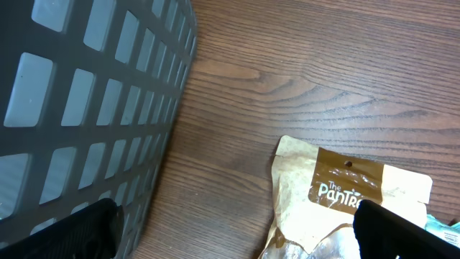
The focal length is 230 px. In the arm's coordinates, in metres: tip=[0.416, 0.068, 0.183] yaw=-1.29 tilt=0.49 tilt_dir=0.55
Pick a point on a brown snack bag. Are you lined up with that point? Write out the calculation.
Brown snack bag: at (325, 180)
Where the gripper would land: (251, 161)
Offset right in the picture ≈ 0.078 m
Offset up in the picture ≈ -0.015 m
Picture right, in the arm's axes = (cos(yaw), sin(yaw)) = (cos(-1.29), sin(-1.29)) = (0.277, -0.961)
Picture up, in the arm's axes = (-sin(yaw), cos(yaw)) = (0.961, 0.277)
Move = offset right × picture right + offset up × picture up = 0.078 × (0.277, -0.961) + (-0.015) × (0.961, 0.277) = (0.007, -0.079) m
Goal = tip + move = (0.416, 0.068) + (0.007, -0.079) = (0.423, -0.011) m
Length of the move = √(0.007² + (-0.079)²) = 0.079 m
Lined up (within 0.02 m)? 0.079 ≥ 0.02, so no
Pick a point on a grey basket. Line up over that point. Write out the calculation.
Grey basket: at (98, 54)
Where the gripper would land: (251, 161)
Offset right in the picture ≈ -0.067 m
Offset up in the picture ≈ 0.070 m
Picture right, in the arm's axes = (cos(yaw), sin(yaw)) = (cos(-1.29), sin(-1.29)) = (0.277, -0.961)
Picture up, in the arm's axes = (-sin(yaw), cos(yaw)) = (0.961, 0.277)
Move = offset right × picture right + offset up × picture up = -0.067 × (0.277, -0.961) + 0.070 × (0.961, 0.277) = (0.049, 0.084) m
Goal = tip + move = (0.416, 0.068) + (0.049, 0.084) = (0.465, 0.152) m
Length of the move = √(0.049² + 0.084²) = 0.097 m
Lined up to begin with (within 0.02 m)? 0.097 ≥ 0.02, so no
